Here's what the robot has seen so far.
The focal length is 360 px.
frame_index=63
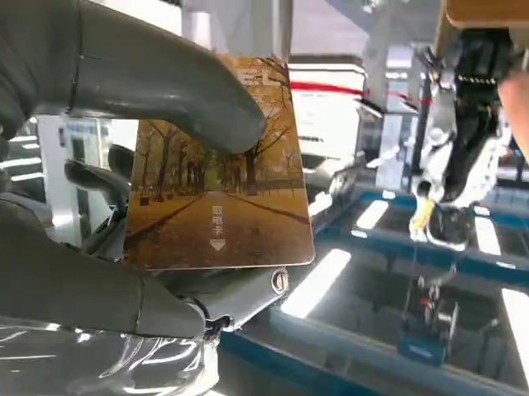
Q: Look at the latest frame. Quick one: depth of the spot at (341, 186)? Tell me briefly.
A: 5.16 m or so.
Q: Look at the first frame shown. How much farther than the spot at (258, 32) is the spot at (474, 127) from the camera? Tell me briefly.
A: Something like 0.41 m.
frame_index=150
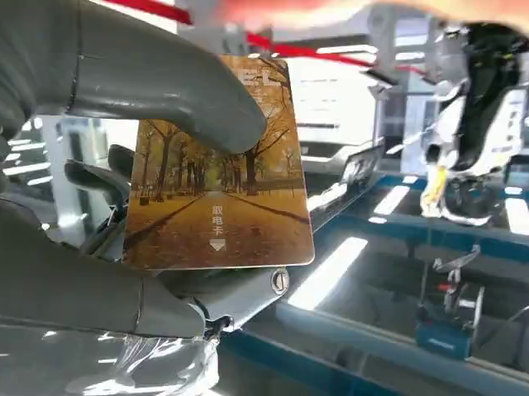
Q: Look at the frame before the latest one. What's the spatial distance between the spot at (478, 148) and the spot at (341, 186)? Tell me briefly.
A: That's roughly 3.33 m.
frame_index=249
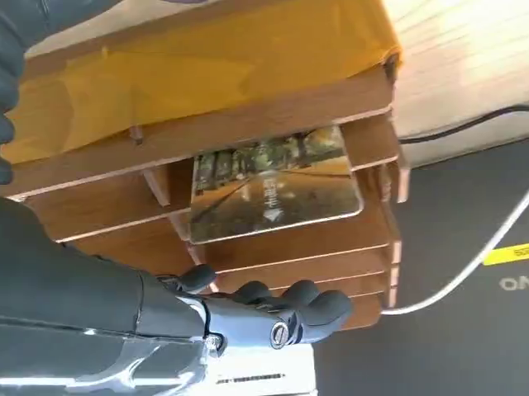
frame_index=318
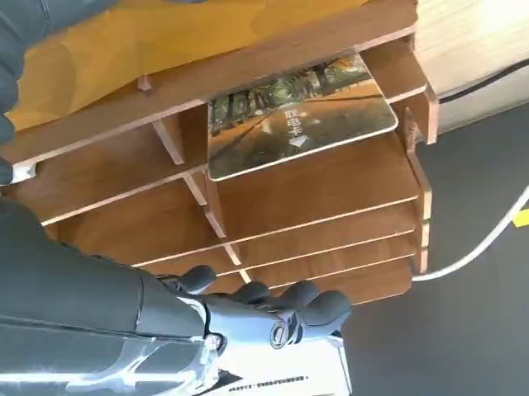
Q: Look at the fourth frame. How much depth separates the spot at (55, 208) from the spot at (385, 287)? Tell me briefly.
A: Roughly 0.07 m.
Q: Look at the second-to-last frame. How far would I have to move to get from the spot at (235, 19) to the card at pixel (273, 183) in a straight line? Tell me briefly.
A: I get 0.08 m.
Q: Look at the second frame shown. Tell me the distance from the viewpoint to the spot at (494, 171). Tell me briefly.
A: That's 1.67 m.
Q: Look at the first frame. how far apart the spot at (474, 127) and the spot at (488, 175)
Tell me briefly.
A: Somewhere around 0.27 m.
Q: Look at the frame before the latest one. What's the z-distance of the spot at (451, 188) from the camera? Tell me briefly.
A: I'd estimate 0.33 m.
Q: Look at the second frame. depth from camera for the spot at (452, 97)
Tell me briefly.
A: I'd say 1.48 m.
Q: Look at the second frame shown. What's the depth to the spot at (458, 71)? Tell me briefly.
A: The camera is 1.48 m from the spot at (458, 71).
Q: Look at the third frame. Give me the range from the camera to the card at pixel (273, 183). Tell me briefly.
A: About 0.12 m.
